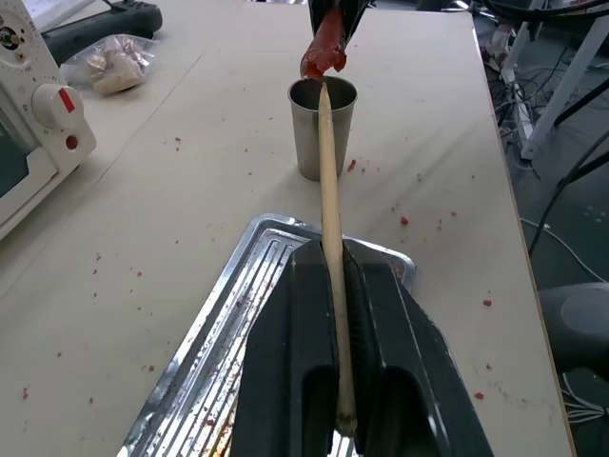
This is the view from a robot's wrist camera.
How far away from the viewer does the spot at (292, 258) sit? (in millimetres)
~82 millimetres.

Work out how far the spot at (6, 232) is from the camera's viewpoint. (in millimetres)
~295 millimetres.

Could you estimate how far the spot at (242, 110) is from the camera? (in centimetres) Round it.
~44 centimetres.

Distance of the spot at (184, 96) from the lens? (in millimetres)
~465 millimetres.

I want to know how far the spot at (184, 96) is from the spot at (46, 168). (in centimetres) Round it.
~19 centimetres.

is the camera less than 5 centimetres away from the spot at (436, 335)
Nope.

